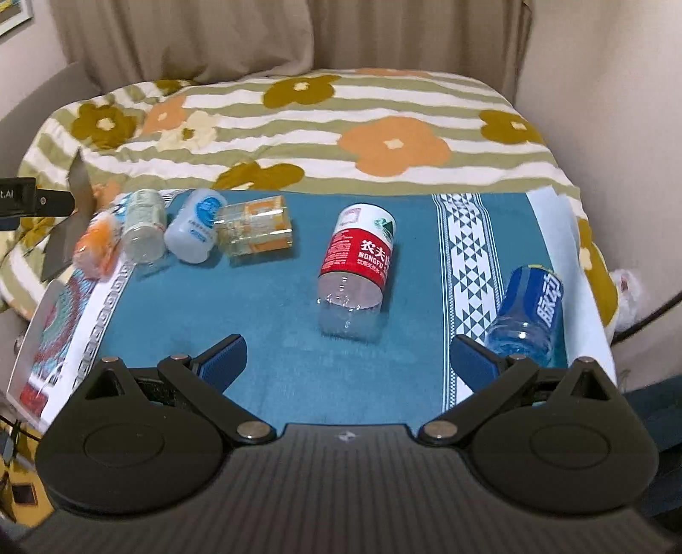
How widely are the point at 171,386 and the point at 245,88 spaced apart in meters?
1.229

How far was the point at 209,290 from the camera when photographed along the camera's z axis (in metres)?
0.337

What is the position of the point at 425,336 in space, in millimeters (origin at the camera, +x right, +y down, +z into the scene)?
(76, 71, 292)

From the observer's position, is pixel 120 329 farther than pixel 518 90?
No

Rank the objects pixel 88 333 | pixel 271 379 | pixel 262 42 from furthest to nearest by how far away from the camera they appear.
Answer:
pixel 262 42, pixel 88 333, pixel 271 379

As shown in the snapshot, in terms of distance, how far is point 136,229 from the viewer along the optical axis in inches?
12.71

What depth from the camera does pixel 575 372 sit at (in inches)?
2.72

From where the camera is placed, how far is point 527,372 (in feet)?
0.248

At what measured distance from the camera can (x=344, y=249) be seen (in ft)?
0.936

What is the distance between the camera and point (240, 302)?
12.82 inches

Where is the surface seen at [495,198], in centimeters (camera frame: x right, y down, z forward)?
(20.9, -8.9, 40.5)

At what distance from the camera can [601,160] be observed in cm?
65.7

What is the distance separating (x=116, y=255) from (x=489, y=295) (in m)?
0.494

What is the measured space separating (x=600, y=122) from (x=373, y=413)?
0.958 meters

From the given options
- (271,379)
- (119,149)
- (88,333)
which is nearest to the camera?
(271,379)

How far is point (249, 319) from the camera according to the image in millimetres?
314

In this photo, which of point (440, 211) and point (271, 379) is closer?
point (271, 379)

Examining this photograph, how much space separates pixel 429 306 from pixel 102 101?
1519mm

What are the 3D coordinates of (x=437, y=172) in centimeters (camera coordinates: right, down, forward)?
(21.6, -21.0, 70.6)

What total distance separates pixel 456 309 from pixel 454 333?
0.027m

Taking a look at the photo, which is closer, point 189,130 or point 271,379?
point 271,379

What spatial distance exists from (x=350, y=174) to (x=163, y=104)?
3.296 ft

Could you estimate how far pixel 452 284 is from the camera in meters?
0.324
